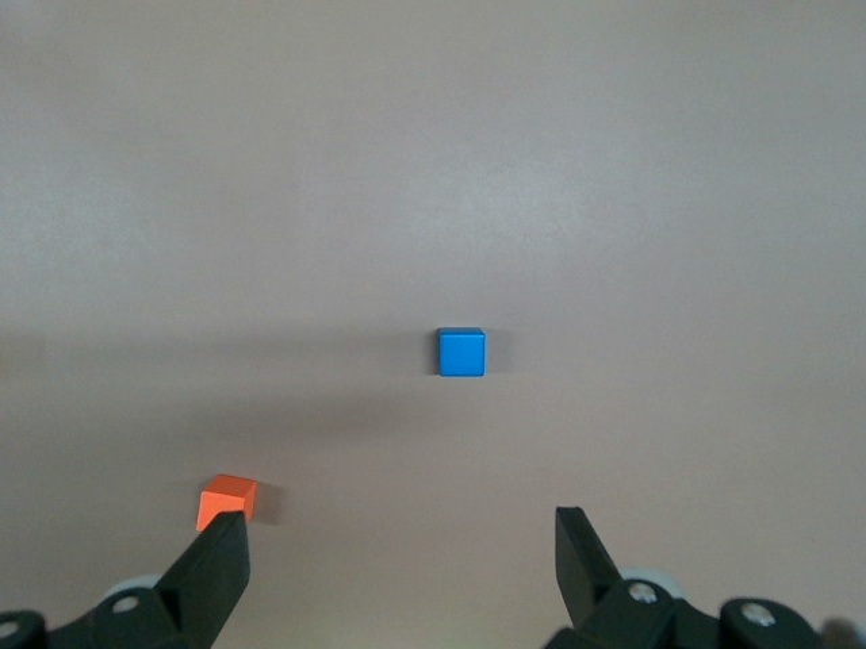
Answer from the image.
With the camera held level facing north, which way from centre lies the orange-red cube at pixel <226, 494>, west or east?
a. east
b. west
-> b
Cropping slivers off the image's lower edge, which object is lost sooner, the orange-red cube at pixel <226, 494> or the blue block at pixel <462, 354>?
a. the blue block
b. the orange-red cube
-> b
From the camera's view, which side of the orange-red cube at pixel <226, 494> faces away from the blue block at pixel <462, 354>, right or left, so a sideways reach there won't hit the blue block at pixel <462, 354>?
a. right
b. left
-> b
